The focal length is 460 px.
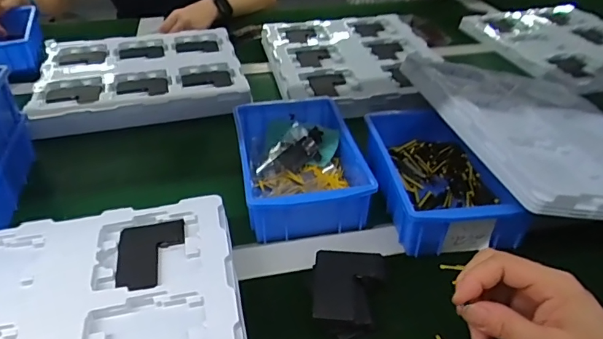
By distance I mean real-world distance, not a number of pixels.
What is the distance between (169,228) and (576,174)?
1.476 ft

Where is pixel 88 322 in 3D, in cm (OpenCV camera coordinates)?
(-16.9, 12.1, 36.1)

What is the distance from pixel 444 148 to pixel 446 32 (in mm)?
596

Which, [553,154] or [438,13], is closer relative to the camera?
[553,154]

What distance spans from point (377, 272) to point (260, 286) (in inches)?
4.35

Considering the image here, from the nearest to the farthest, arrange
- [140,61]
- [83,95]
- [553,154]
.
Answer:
[553,154] → [83,95] → [140,61]

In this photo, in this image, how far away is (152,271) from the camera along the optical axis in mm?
408

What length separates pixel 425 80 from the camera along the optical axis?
2.019 ft

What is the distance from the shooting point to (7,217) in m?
0.50

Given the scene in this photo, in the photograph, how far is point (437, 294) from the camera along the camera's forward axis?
43.0 cm

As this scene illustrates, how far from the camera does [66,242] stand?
1.399 ft

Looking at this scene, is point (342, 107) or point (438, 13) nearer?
point (342, 107)

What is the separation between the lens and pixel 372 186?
1.527ft

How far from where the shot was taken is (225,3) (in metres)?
1.03

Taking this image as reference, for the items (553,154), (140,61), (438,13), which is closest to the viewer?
(553,154)

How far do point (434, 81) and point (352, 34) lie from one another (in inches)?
14.95

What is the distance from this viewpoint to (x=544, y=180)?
578 mm

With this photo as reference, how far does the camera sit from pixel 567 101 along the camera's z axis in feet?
2.43

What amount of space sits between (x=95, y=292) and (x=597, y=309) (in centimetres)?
37.2

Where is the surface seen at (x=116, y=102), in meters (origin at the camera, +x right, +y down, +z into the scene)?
(-0.278, -0.101, 0.683)

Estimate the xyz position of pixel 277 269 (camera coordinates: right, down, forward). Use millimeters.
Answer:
(-24, 98, 447)

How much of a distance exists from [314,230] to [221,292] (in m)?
0.14

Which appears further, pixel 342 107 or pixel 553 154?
pixel 342 107
